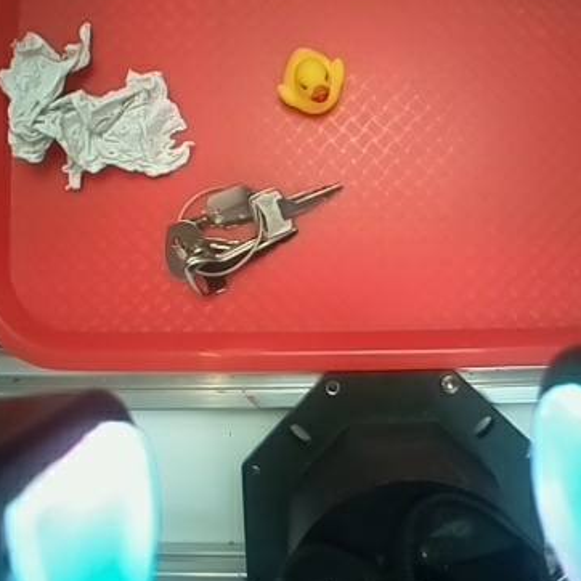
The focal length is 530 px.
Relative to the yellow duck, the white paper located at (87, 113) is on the left in the image.
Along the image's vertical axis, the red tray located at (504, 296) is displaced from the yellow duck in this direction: down.
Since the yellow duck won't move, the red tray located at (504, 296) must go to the left in the image to meet it.
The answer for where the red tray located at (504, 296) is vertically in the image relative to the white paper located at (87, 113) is down.
